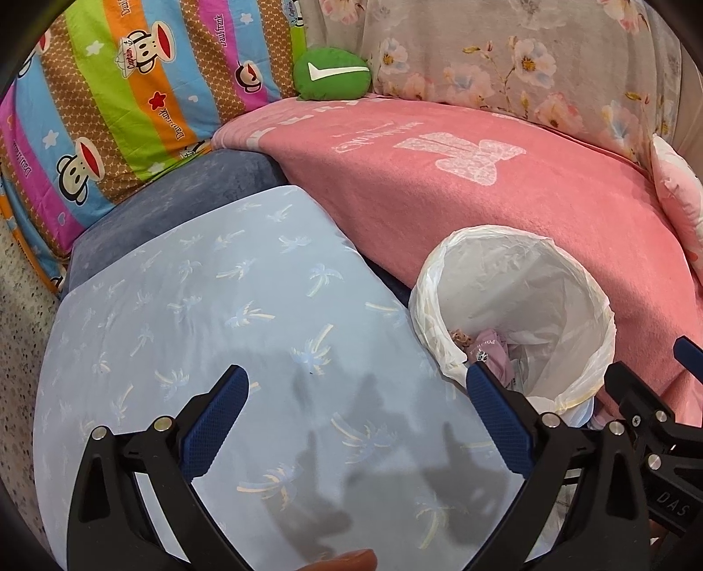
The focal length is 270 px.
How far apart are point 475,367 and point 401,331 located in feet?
0.479

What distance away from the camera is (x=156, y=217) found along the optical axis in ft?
1.714

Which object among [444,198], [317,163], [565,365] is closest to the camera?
[565,365]

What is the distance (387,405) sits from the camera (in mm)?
201

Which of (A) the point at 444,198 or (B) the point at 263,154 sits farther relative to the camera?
(B) the point at 263,154

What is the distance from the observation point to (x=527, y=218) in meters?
0.305

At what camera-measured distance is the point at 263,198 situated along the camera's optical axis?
18.23 inches

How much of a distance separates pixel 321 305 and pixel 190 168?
0.842 m

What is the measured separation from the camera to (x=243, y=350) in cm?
24.6

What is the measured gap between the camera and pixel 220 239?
1.262ft

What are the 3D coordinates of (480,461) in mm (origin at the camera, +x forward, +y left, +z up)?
(159, -94, -132)

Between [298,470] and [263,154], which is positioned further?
[263,154]

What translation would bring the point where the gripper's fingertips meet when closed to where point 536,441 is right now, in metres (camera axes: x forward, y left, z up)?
(-0.072, -0.054, -0.011)

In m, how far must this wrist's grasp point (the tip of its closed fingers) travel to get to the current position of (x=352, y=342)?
0.115

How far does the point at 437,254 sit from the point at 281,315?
179 mm

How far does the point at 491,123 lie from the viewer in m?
0.606

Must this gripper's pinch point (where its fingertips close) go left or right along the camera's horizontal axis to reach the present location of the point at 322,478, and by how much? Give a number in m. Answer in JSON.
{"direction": "left", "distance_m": 0.026}

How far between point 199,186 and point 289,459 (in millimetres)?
701

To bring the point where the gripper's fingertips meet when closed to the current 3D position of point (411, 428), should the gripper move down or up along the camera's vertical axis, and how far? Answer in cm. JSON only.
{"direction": "down", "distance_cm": 7.4}

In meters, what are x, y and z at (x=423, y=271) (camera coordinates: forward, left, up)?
(0.270, -0.067, 0.017)

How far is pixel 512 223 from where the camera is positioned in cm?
31.8

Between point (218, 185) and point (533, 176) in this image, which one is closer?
point (533, 176)

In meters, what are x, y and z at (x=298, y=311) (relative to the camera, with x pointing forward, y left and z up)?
(0.274, 0.061, -0.025)

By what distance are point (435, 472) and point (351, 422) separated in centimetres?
7.8

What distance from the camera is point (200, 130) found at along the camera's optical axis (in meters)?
0.769

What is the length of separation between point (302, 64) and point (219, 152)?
0.561 metres

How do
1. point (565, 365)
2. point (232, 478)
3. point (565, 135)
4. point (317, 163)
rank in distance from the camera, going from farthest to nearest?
1. point (565, 135)
2. point (317, 163)
3. point (565, 365)
4. point (232, 478)
